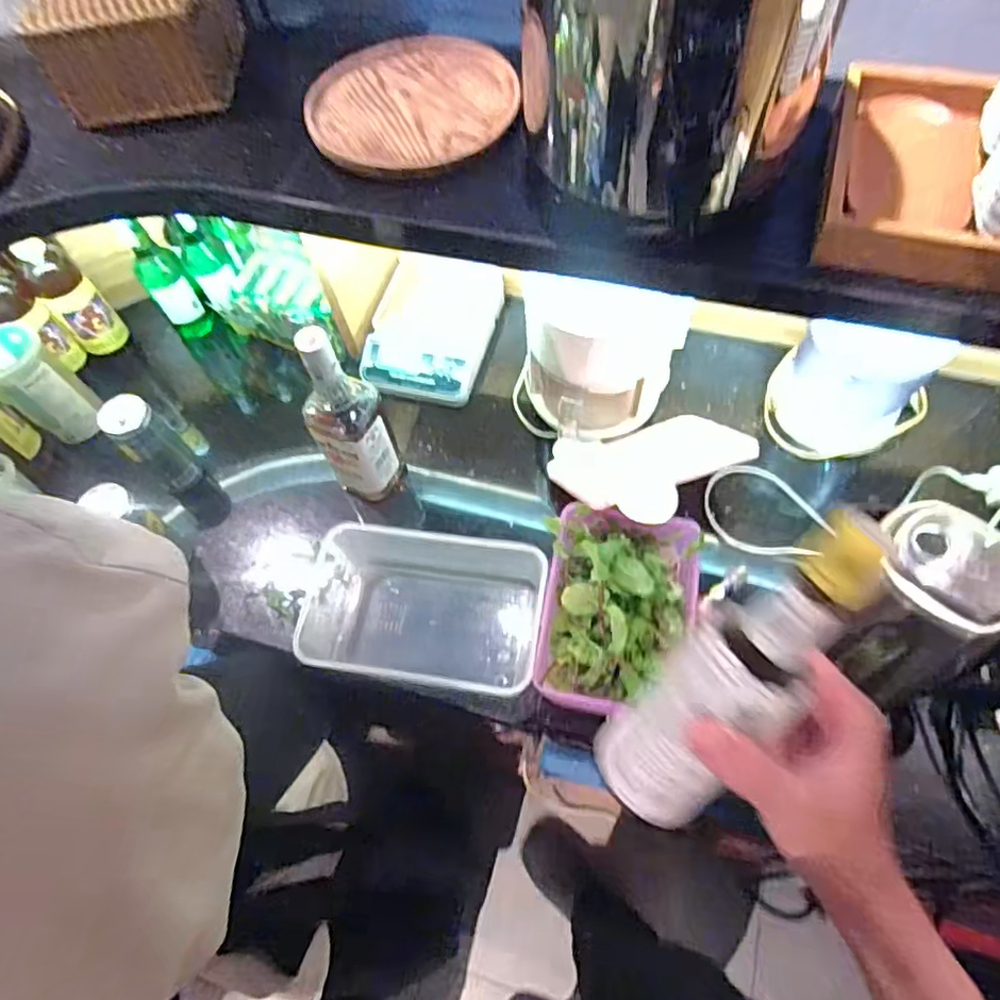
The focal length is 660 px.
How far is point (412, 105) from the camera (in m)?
0.683
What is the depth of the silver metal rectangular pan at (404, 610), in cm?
75.7
